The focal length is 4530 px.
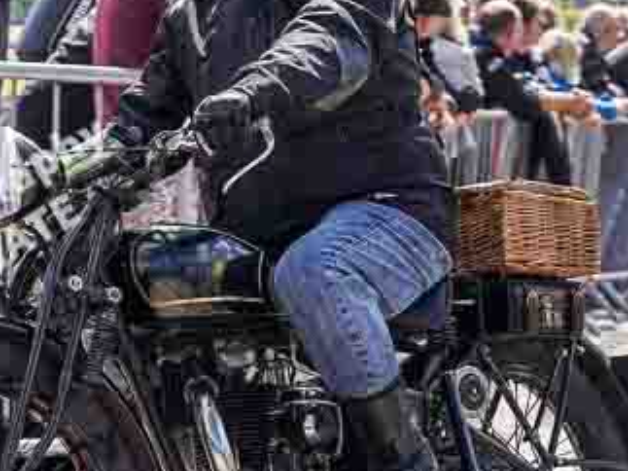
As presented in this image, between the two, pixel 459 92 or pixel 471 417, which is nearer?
pixel 471 417

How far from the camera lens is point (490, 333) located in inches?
396

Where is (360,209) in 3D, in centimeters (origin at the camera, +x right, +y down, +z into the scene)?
(10, -6, 954)

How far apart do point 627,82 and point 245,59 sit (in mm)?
17303

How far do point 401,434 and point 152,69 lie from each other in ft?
3.86

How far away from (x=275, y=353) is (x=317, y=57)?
2.23 feet

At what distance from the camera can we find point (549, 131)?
74.8 ft

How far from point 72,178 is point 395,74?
0.87 metres

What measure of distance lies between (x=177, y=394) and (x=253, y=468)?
23 cm

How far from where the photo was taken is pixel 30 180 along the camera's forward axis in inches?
355

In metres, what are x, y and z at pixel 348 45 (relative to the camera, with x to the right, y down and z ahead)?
(0.07, -0.39, 9.31)

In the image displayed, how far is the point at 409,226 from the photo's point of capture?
961 centimetres

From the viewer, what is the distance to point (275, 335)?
9.45 metres

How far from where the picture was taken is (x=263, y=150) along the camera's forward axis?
9390 mm

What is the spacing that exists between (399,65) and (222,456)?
3.40 feet

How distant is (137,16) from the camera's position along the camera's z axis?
44.5 ft

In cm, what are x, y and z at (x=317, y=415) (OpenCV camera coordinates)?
(1, 38, 947)

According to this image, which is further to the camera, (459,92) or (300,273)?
(459,92)

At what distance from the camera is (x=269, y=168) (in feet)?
31.4

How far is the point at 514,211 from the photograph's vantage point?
33.1ft

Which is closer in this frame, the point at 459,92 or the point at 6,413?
the point at 6,413
